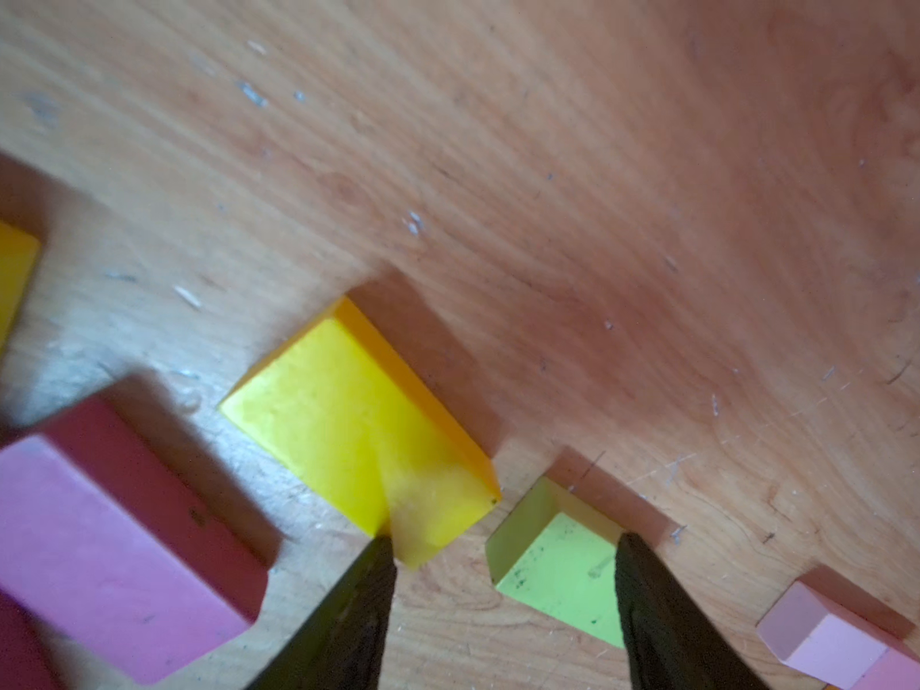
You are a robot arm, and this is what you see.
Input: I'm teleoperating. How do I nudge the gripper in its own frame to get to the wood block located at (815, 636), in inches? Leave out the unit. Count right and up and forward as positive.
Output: 5.0, -3.4, 1.2
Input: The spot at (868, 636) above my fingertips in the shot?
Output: nope
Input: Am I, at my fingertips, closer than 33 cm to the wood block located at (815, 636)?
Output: yep
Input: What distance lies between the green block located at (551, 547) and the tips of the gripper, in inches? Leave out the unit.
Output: 0.8
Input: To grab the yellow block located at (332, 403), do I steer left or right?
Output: left
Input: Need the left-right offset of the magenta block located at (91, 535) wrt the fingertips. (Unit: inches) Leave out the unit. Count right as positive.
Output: -3.4
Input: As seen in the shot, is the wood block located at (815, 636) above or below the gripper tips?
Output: below
